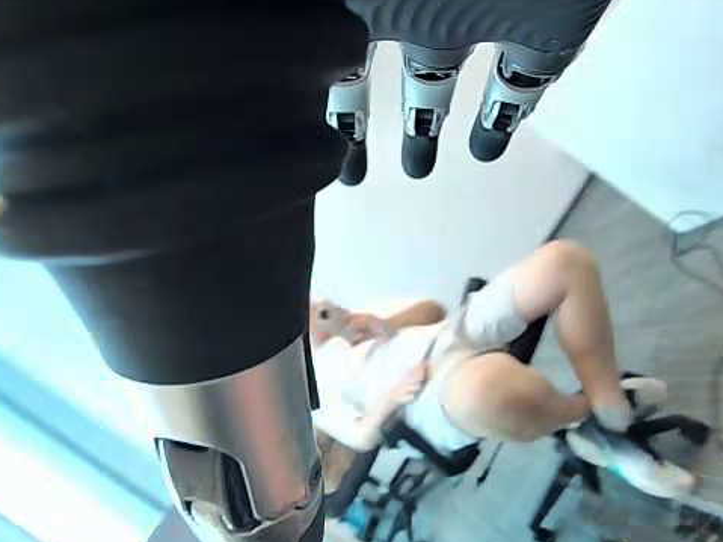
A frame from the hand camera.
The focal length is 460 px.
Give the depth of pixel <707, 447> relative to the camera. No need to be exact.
969 mm
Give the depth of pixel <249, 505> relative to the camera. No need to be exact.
92 mm
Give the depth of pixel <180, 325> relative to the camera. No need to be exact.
70 mm
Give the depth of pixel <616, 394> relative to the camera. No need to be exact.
863 mm
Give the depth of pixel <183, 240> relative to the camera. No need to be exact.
61 mm
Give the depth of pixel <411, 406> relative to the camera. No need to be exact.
979 mm
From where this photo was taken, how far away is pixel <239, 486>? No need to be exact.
90 mm
